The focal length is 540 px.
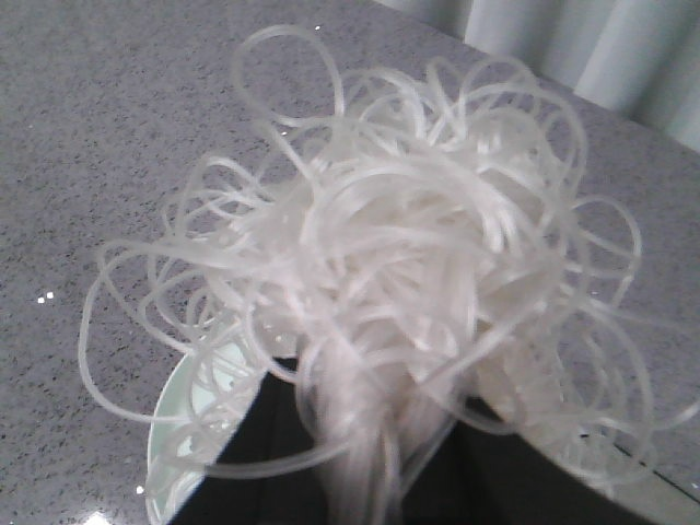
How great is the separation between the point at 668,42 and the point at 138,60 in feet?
1.64

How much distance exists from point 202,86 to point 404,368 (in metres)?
0.50

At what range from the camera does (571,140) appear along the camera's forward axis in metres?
0.50

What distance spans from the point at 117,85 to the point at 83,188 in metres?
0.13

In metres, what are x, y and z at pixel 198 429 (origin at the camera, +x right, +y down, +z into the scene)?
(-0.088, 0.107, 0.324)

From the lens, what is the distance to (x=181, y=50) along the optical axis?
1.853 ft

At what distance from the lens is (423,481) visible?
0.276ft

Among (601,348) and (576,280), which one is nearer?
(601,348)

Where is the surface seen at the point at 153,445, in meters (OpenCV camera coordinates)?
(-0.113, 0.114, 0.317)

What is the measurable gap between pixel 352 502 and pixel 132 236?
388 millimetres

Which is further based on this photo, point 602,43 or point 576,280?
point 602,43

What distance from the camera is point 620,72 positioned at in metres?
0.51

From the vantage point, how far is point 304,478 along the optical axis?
0.08 meters

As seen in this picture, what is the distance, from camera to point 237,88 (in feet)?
1.72

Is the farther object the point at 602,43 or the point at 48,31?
the point at 48,31

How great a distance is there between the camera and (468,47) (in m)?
0.58

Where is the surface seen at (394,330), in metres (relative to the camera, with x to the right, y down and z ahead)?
(0.009, 0.015, 0.100)

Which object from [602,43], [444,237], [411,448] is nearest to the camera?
[411,448]

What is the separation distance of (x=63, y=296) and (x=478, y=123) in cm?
35.6

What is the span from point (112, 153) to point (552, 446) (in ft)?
1.36

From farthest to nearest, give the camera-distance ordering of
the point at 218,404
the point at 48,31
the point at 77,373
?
the point at 48,31, the point at 77,373, the point at 218,404

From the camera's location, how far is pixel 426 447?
0.09 meters

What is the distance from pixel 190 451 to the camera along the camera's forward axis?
0.32m
